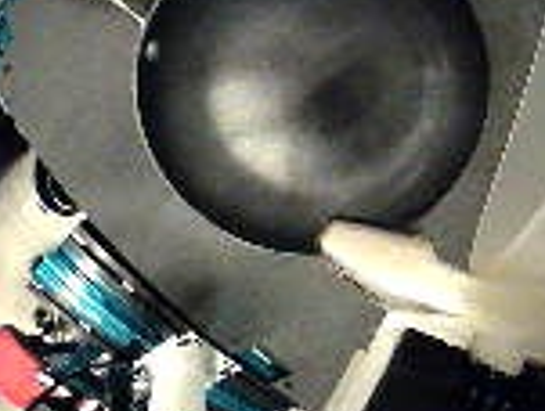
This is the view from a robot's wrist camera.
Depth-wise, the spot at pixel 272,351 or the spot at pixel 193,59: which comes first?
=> the spot at pixel 193,59
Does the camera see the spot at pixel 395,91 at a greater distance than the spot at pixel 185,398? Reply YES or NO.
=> NO
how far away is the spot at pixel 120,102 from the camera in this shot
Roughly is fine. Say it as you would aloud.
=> nine inches
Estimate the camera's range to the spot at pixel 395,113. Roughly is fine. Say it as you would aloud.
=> nine inches
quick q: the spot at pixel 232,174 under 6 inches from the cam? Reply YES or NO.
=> NO
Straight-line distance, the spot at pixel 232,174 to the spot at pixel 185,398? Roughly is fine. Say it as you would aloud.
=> fourteen inches
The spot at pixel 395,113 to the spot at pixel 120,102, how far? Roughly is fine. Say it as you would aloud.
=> nine inches
